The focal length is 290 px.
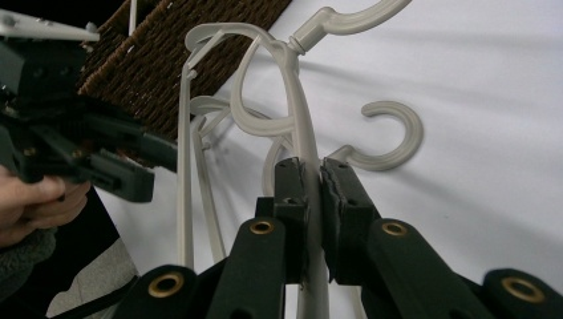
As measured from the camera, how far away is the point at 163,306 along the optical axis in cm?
4.7

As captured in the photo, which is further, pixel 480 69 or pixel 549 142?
pixel 480 69

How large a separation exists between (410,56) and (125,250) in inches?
62.72

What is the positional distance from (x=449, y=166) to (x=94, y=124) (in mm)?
264

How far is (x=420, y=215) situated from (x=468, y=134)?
0.216 ft

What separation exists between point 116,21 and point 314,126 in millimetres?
452

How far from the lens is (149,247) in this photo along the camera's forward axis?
314mm

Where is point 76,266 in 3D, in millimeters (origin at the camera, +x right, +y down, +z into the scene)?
(-876, 458, 1224)

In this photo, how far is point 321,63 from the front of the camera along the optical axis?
0.317 m

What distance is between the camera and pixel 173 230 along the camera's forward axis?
30.8 centimetres

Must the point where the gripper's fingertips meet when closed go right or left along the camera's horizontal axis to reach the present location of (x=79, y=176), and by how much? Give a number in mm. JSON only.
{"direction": "left", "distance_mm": 142}

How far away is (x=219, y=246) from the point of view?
0.257 meters

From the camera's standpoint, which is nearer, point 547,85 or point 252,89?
point 547,85

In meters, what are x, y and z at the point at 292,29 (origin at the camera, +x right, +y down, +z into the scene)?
(0.015, -0.173, 0.385)

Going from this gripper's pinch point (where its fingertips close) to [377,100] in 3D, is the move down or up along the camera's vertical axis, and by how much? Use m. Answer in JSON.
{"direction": "up", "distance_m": 0.058}

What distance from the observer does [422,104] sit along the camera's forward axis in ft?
0.741

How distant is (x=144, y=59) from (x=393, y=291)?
0.363 metres

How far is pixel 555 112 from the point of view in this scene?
17.5 cm

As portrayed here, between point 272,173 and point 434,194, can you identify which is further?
point 272,173

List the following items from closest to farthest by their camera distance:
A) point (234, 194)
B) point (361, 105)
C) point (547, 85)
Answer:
point (547, 85) → point (361, 105) → point (234, 194)

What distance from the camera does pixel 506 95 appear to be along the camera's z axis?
196 mm

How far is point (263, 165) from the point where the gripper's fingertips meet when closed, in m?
0.175

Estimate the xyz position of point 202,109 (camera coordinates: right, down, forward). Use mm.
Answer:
(-96, -61, 353)

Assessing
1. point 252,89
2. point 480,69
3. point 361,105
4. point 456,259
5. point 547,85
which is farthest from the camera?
point 252,89

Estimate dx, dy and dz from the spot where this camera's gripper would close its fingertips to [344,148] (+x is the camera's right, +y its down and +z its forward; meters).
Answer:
(0.042, -0.015, 0.118)

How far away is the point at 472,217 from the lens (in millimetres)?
171

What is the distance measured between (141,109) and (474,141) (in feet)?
1.135
